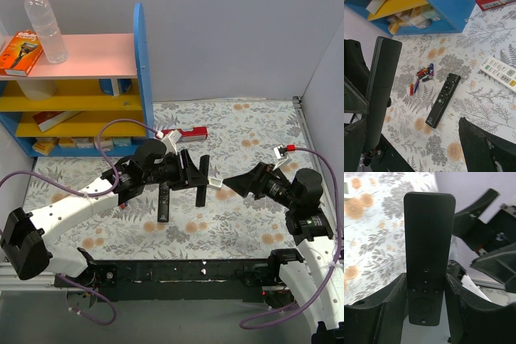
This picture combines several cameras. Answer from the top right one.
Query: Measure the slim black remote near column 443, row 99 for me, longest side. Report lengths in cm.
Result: About 15 cm
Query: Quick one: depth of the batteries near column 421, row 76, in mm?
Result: About 543 mm
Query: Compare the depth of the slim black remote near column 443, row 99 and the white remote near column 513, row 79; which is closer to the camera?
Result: The white remote
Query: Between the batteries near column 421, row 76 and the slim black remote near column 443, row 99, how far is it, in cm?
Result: About 15 cm
